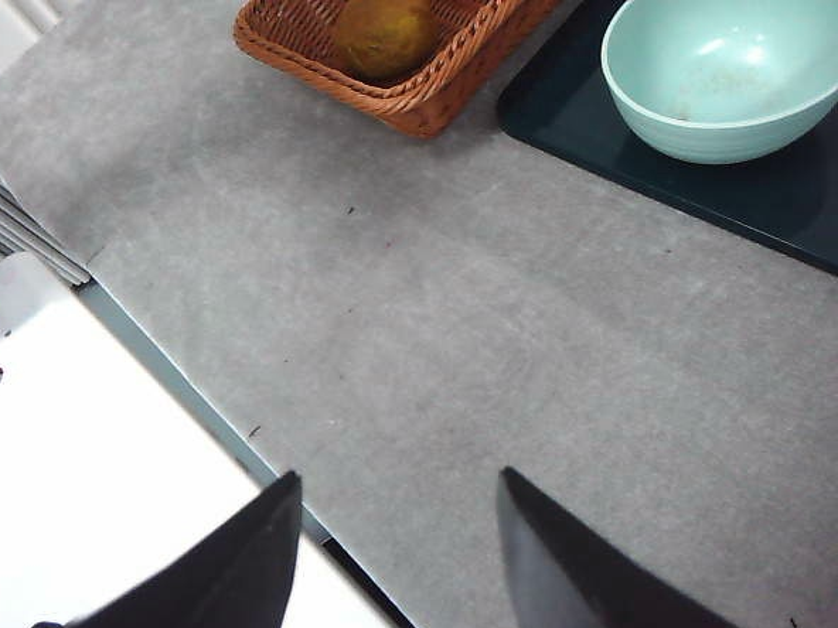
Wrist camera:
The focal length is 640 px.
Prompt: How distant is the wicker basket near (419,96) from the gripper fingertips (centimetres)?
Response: 29.7

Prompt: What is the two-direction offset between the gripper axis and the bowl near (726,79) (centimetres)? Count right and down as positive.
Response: [18.8, -7.7]

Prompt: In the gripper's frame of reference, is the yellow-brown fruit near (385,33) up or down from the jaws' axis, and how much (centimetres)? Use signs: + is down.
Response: -10.7

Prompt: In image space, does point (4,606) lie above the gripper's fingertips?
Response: no

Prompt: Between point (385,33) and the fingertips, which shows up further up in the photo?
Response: point (385,33)

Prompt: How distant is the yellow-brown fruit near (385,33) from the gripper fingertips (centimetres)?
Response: 38.0

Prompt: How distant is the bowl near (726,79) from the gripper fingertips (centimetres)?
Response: 35.3

